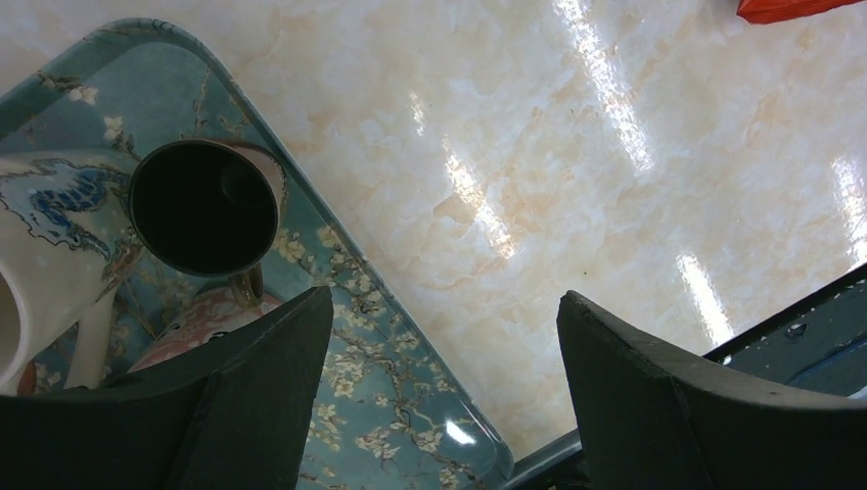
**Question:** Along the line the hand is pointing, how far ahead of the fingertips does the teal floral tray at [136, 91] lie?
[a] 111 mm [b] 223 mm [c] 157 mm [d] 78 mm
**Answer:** c

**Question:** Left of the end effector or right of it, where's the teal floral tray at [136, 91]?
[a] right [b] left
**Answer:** b

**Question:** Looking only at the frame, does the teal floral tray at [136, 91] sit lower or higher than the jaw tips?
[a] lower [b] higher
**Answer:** b

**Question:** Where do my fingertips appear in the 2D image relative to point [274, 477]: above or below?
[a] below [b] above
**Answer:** b

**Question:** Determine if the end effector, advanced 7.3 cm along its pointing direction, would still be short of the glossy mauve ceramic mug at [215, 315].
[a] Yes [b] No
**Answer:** b

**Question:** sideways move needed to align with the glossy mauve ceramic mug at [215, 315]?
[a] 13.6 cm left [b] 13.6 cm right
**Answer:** a

